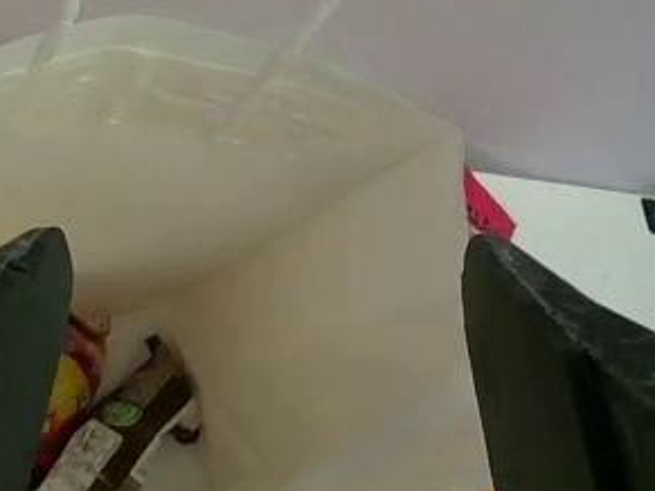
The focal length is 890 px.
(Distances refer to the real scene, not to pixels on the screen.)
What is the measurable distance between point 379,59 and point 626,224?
0.36 m

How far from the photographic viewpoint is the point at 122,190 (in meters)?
0.34

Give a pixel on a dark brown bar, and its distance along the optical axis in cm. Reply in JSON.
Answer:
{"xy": [118, 440], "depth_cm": 43.9}

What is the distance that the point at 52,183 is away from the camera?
315mm

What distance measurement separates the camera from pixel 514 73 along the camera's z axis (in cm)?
56.1

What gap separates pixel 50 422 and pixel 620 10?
379 mm

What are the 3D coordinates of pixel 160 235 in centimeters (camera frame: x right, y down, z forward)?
(-7.3, -0.5, 38.7)

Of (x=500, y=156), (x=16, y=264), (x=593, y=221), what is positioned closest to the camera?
(x=16, y=264)

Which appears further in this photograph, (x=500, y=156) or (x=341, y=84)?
(x=500, y=156)

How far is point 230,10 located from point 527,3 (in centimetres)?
16.5

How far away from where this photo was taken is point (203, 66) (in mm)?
273

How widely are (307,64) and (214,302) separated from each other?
20.1 cm

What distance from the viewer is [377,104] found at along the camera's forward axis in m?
0.29

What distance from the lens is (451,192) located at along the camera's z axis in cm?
30.2

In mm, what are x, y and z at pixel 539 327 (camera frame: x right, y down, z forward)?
(25, 9, 106)

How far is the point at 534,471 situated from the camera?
11.1cm

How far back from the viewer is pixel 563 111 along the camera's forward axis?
62.5 cm

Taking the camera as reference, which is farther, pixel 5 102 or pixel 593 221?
pixel 593 221
